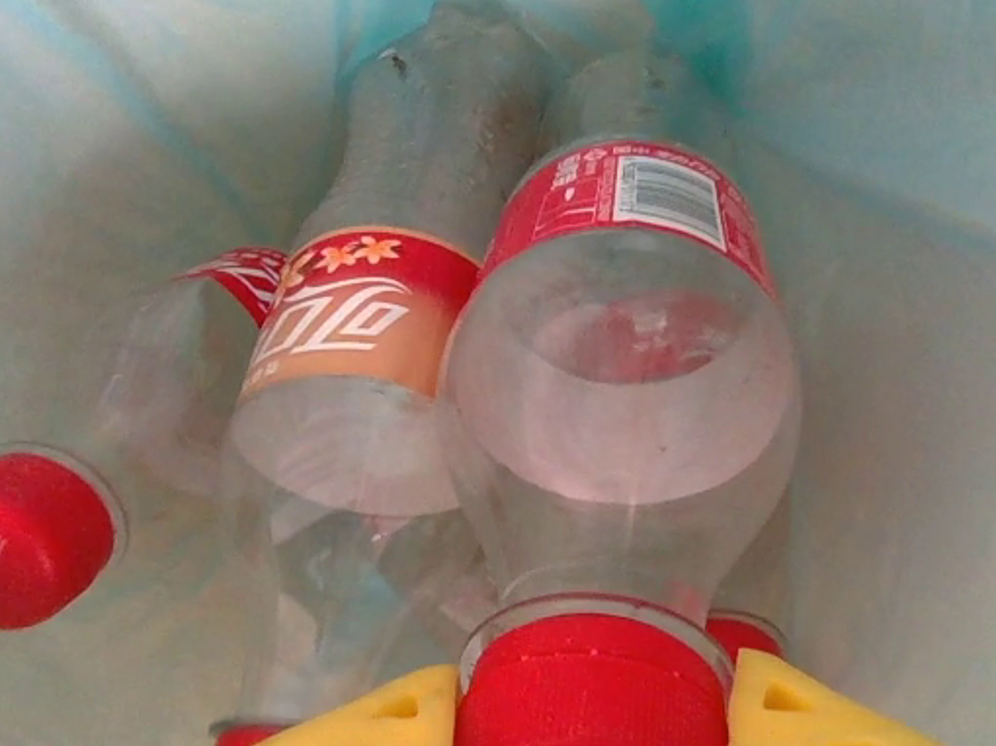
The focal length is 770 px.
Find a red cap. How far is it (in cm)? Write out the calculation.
Pixel: (24, 536)
Edges: (31, 446), (31, 625)
Apparent size = 625 - 446 = 179 px
Physical size ≈ 3.3 cm
Distance = focal length · physical size / apparent size = 770 · 3.3 / 179 = 14.2 cm
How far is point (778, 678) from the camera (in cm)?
8.2
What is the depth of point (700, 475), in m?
0.12
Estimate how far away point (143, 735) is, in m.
0.19
